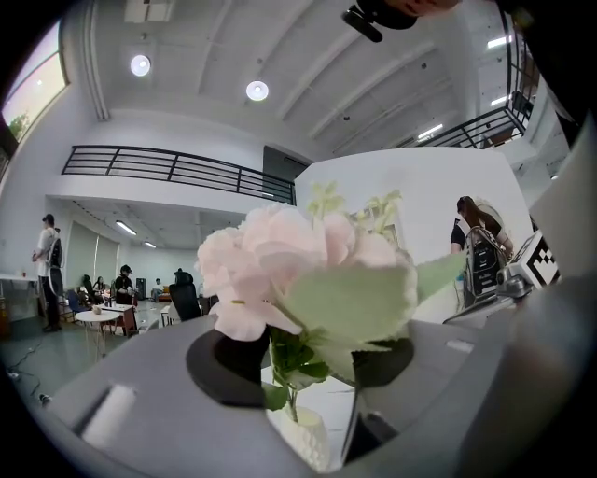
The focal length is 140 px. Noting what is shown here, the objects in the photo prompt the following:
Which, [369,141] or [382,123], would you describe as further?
[369,141]

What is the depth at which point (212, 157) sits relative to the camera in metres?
3.020

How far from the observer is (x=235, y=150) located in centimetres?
349.1

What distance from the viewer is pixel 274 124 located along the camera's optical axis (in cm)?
453.2

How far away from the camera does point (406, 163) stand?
170.3 cm

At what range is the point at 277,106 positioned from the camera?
4.262 metres

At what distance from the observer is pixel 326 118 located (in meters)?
4.849

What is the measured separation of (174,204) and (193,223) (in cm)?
142.1

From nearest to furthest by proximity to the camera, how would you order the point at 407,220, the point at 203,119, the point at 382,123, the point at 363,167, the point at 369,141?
the point at 407,220
the point at 363,167
the point at 203,119
the point at 382,123
the point at 369,141

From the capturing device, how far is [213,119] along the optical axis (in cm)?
309.5

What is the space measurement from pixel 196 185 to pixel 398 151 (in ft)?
12.669

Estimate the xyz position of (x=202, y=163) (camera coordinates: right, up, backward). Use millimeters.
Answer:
(-2282, 1765, -2804)

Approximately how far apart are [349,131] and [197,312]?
26.626 feet

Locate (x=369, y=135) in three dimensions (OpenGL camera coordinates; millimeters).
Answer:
(3494, 4902, -5532)

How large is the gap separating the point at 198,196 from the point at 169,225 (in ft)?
6.458

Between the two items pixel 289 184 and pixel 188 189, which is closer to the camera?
pixel 188 189

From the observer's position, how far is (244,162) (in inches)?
142.79
